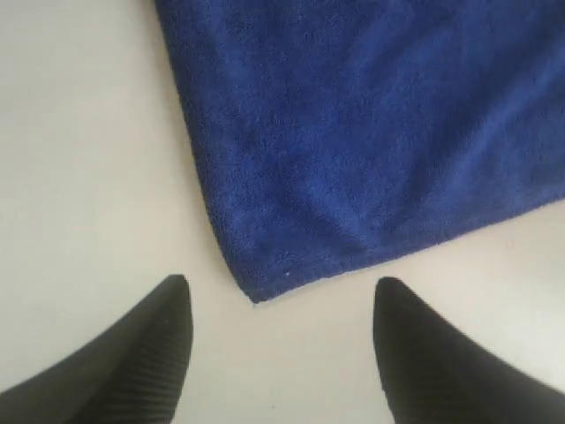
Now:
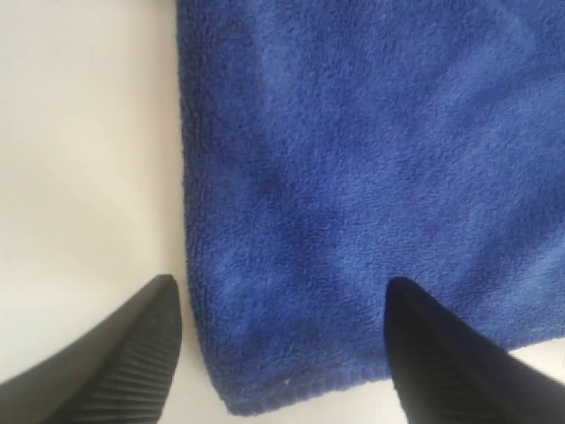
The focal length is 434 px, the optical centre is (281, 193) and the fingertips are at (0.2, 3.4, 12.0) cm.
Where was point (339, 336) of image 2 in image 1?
[319, 241]
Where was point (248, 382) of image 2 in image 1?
[261, 276]
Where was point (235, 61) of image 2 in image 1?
[208, 66]
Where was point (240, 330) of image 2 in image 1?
[250, 245]
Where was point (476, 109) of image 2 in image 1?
[382, 66]
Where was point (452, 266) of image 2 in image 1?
[393, 181]
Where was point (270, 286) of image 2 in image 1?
[265, 214]
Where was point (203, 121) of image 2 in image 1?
[196, 108]
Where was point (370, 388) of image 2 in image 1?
[349, 277]
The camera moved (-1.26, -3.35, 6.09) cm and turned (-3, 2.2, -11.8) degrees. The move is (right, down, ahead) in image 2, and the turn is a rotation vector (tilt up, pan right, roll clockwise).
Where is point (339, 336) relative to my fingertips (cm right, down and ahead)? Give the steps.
Match in image 1: (319, 241)
Lens distortion: small
With the camera's turn undone = (319, 241) rotated by (3, -2.2, 11.8) degrees = (294, 223)
Parallax in y = 223 − 336 = -113 px
Pixels from centre = 223 − 193 = 30 px
Depth = (focal length × move down − pixels from centre × move ahead) ÷ parallax = (434 × (-3.35) − 30 × 6.09) ÷ (-113) = (-1453.9 − 182.7) ÷ (-113) = -1636.6 ÷ (-113) = 14.5 cm
Right of the camera = (x − centre x) × depth ÷ focal length = (339 − 281) × 14.5 ÷ 434 = 1.9 cm
Down from the camera = (y − centre y) × depth ÷ focal length = (336 − 193) × 14.5 ÷ 434 = 4.8 cm
From the fingertips = (right, down, depth) − fingertips = (1.9, 4.8, 14.5) − (0.2, 3.4, 12.0) = (1.7, 1.4, 2.5) cm
Between the fingers? no
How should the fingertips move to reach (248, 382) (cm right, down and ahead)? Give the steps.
Match in image 1: (261, 276)
Lens distortion: small
With the camera's turn undone = (261, 276) rotated by (3, -2.2, 11.8) degrees = (230, 246)
Parallax in y = 246 − 382 = -136 px
Pixels from centre = 246 − 193 = 53 px
Depth = (focal length × move down − pixels from centre × move ahead) ÷ parallax = (434 × (-3.35) − 53 × 6.09) ÷ (-136) = (-1453.9 − 322.77) ÷ (-136) = -1776.67 ÷ (-136) = 13.1 cm
Right of the camera = (x − centre x) × depth ÷ focal length = (248 − 281) × 13.1 ÷ 434 = -1.0 cm
Down from the camera = (y − centre y) × depth ÷ focal length = (382 − 193) × 13.1 ÷ 434 = 5.7 cm
From the fingertips = (right, down, depth) − fingertips = (-1.0, 5.7, 13.1) − (0.2, 3.4, 12.0) = (-1.2, 2.3, 1.1) cm
Between the fingers? no
